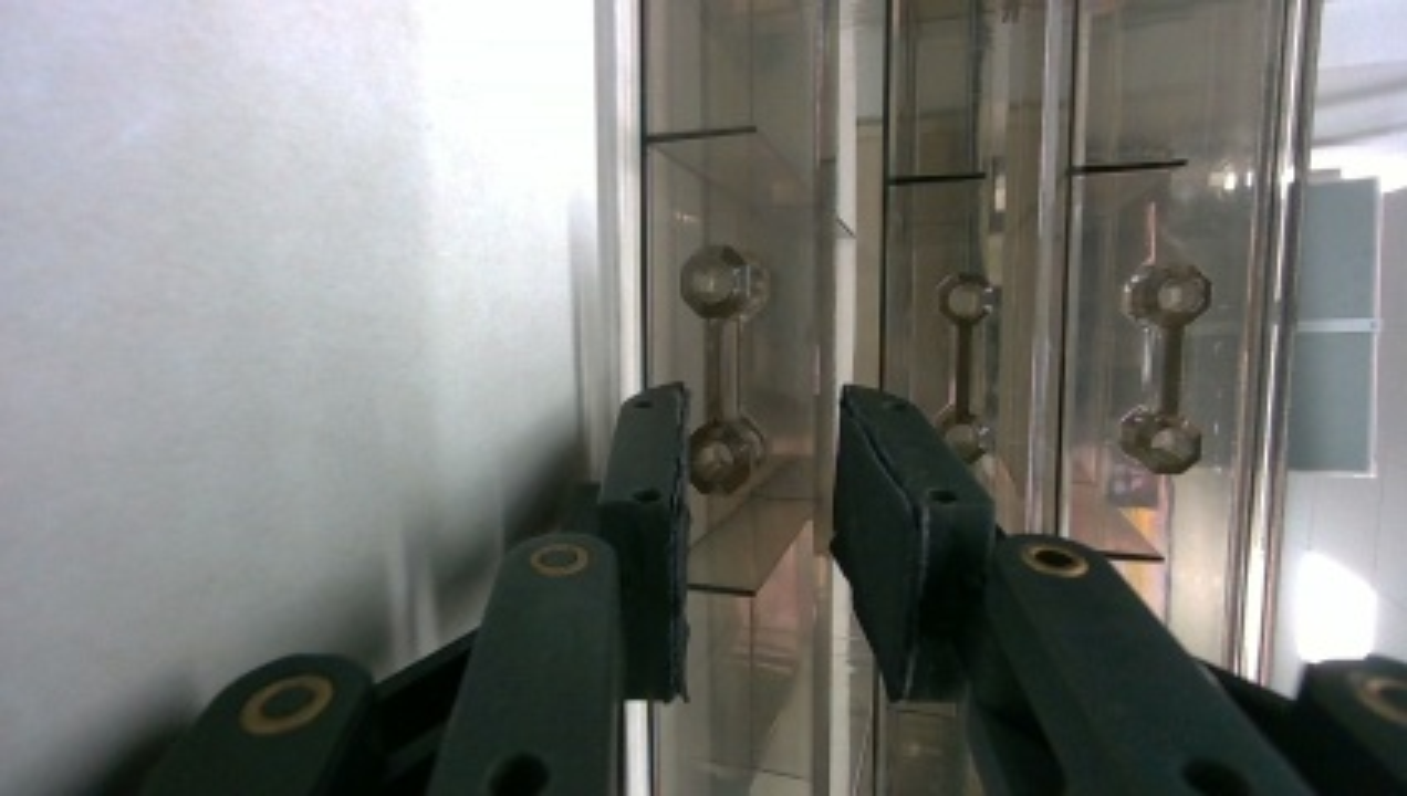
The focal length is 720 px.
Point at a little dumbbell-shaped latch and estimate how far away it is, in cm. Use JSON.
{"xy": [725, 280], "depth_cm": 9.0}
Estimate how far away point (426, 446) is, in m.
0.073
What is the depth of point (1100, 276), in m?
0.129
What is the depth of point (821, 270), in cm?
10.1
